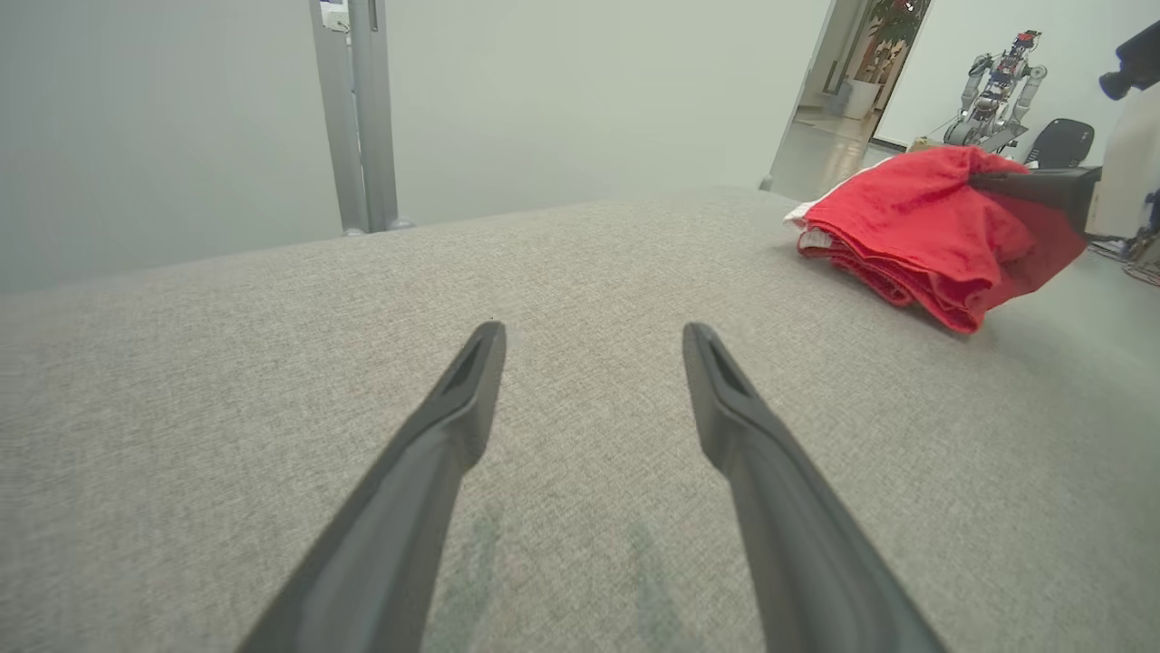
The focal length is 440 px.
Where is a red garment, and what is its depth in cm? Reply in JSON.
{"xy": [952, 248], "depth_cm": 29.5}
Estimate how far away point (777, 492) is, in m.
0.065
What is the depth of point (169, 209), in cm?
44.0
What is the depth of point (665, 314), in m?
0.249
